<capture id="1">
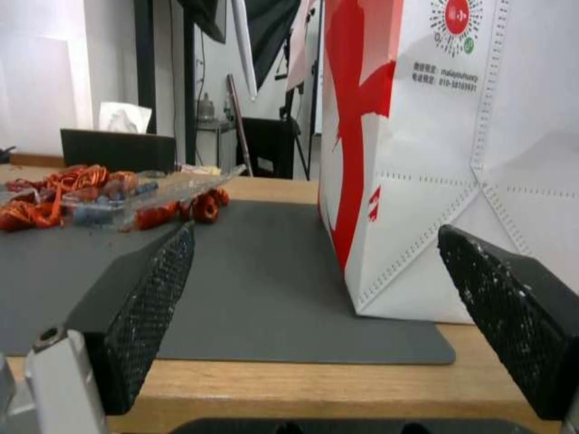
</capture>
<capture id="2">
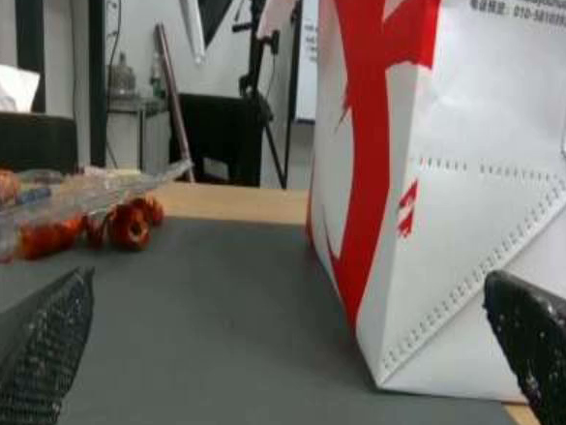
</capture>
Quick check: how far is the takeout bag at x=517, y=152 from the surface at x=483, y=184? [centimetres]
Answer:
2.1
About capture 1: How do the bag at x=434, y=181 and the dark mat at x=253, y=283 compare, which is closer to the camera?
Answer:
bag
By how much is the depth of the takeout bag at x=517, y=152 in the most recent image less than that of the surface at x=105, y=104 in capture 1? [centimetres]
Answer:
49.0
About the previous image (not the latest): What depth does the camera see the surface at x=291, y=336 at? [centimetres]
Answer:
24.8
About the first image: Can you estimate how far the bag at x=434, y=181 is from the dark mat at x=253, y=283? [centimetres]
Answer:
19.3
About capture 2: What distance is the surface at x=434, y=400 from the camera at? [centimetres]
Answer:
27.0
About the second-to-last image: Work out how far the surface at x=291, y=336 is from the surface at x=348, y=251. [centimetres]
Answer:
9.0
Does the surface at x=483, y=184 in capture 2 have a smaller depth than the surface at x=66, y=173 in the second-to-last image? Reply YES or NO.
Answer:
YES.
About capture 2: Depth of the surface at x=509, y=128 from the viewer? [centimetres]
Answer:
25.3
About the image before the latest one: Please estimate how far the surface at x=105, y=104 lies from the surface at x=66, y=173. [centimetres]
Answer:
32.6
